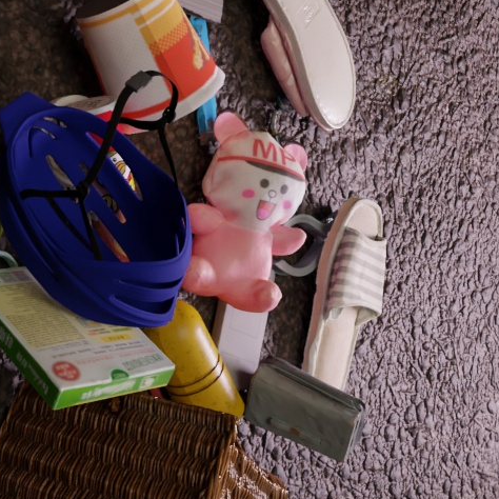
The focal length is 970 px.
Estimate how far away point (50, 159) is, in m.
0.970
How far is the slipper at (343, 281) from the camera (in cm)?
121.4
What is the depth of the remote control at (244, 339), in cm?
113.0
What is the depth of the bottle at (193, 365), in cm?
103.9
